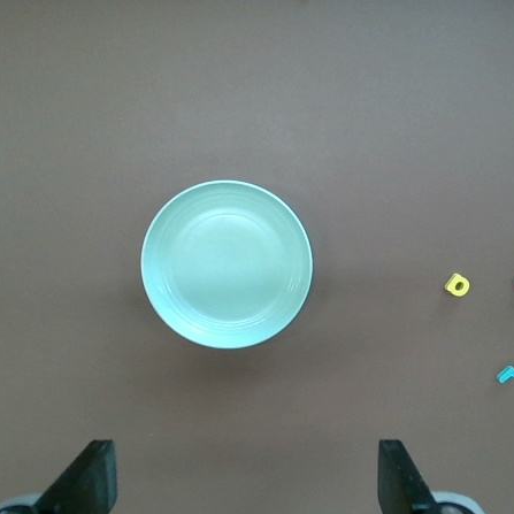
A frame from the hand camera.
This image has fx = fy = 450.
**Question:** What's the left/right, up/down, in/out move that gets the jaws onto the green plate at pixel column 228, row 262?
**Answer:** Left by 1.9 inches; up by 2.0 inches; forward by 14.8 inches.

